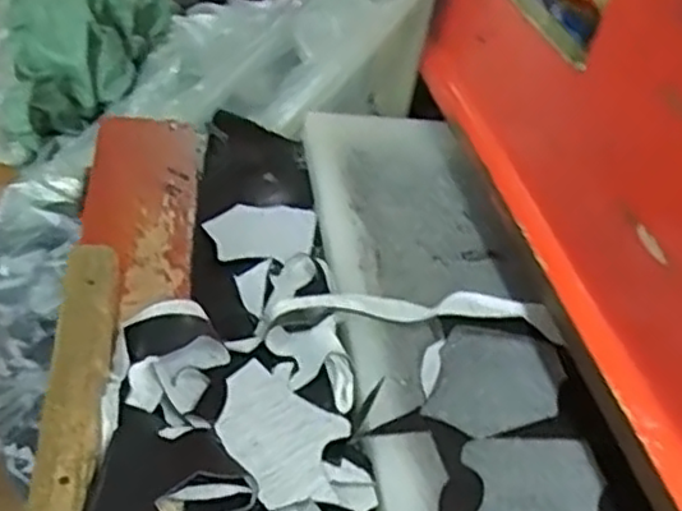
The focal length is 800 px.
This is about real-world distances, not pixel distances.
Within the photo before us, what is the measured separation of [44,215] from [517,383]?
28.40 inches

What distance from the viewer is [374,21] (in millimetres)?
957

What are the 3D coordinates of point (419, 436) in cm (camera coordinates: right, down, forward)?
(6.0, 13.7, 60.6)

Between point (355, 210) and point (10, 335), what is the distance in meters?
0.587

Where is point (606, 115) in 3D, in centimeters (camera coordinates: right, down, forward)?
(22.2, -11.7, 66.9)

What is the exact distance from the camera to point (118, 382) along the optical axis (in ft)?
1.979

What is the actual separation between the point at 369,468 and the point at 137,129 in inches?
19.82

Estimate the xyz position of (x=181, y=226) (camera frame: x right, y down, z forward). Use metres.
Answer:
(-0.158, -0.029, 0.792)

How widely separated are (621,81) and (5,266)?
812mm

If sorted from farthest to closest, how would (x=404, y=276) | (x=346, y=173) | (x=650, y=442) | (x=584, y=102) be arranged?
1. (x=346, y=173)
2. (x=404, y=276)
3. (x=584, y=102)
4. (x=650, y=442)

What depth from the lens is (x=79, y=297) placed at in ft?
2.112

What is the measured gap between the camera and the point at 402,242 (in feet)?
2.633

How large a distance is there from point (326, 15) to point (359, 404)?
1.696 ft

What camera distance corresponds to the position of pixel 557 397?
0.659 meters

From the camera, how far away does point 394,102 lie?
1.175m

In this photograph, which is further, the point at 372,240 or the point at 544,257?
the point at 372,240

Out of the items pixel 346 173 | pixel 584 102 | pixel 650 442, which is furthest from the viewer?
pixel 346 173

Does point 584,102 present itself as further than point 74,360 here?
Yes

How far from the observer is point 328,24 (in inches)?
37.99

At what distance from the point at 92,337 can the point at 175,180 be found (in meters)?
0.296

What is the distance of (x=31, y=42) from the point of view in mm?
1593

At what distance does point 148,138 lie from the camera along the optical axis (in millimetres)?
900

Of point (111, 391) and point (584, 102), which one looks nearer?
point (111, 391)
